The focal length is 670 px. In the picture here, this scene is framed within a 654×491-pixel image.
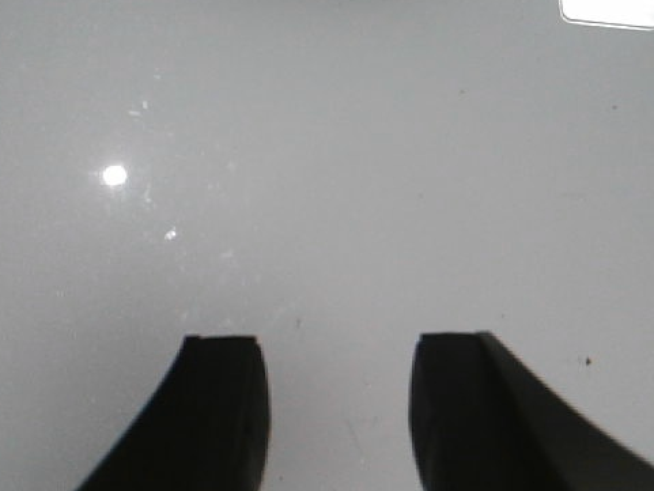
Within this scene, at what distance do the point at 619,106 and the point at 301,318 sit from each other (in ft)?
0.817

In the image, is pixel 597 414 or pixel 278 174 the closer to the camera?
pixel 597 414

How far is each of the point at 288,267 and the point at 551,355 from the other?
0.472ft

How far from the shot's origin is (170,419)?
0.090 m

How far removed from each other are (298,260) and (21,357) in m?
0.144

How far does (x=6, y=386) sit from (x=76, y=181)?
114 mm

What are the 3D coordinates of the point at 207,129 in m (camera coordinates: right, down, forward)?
(-0.071, -0.069, 0.393)

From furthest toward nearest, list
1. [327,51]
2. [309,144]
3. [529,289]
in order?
1. [327,51]
2. [309,144]
3. [529,289]

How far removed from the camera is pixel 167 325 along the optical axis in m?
0.342

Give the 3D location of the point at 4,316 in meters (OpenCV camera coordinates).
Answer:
(-0.160, 0.035, 0.337)

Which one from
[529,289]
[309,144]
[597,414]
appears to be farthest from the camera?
[309,144]

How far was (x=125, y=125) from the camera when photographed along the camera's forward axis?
1.278 ft

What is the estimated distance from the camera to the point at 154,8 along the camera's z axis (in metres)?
0.429

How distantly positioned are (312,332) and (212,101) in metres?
0.156

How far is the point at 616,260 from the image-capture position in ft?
1.244

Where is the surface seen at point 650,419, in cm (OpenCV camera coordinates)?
(16.1, 8.6, 34.3)

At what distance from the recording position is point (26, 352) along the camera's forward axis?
0.330m

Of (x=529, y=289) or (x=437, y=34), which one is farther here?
(x=437, y=34)

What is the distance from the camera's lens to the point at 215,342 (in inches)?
4.34

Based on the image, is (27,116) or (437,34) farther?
(437,34)

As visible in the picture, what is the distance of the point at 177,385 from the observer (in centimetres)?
9.8

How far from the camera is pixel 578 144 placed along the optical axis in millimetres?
411
